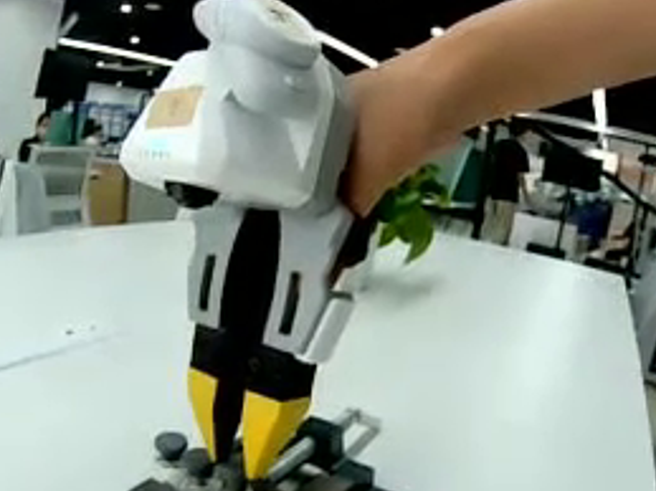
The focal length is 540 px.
<question>Report the depth difference of the point at (515, 317) with respect to the point at (444, 368). Report lengths in m.</question>
<answer>Around 0.312 meters.</answer>
<question>Distance of the point at (515, 317) relative to the point at (353, 112)? Report lengths in m.</question>
<answer>Around 0.798 meters.</answer>
<question>Can you measure the point at (563, 264) to the point at (573, 388)? Report lengths in m.</question>
<answer>Around 1.268 meters.</answer>
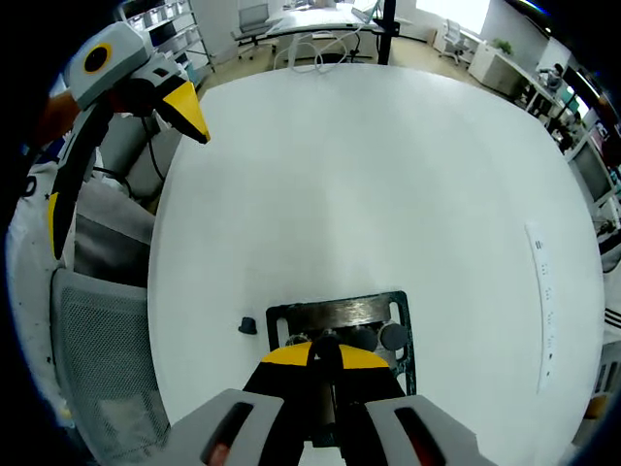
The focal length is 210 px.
<question>Report the depth difference of the point at (200, 103) with respect to the point at (409, 338). Report lengths in m.</question>
<answer>Around 0.147 meters.</answer>
<question>Distance of the point at (354, 240) relative to the point at (409, 338)? Report lengths in m.</question>
<answer>Around 0.116 meters.</answer>
<question>Can you measure the point at (253, 225) to the point at (402, 257)? Report lengths in m.</question>
<answer>Around 0.166 meters.</answer>
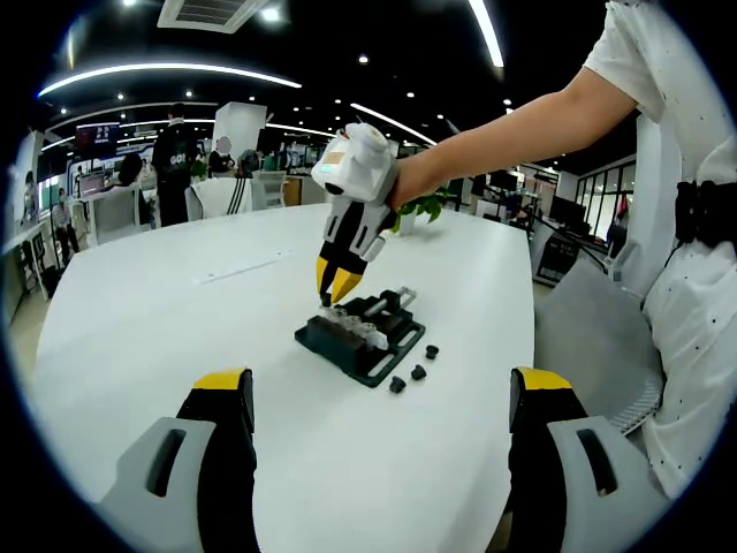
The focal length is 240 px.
<question>Report the depth difference of the point at (350, 315) with respect to the point at (401, 166). Report lengths in m.</question>
<answer>Around 0.052 meters.</answer>
<question>Distance of the vise located at (366, 341) relative to the point at (401, 166)? Report lengths in m.</question>
<answer>Around 0.208 meters.</answer>
<question>Can you measure the point at (270, 243) to the point at (494, 78)? Report lengths in m.</question>
<answer>Around 3.680 meters.</answer>
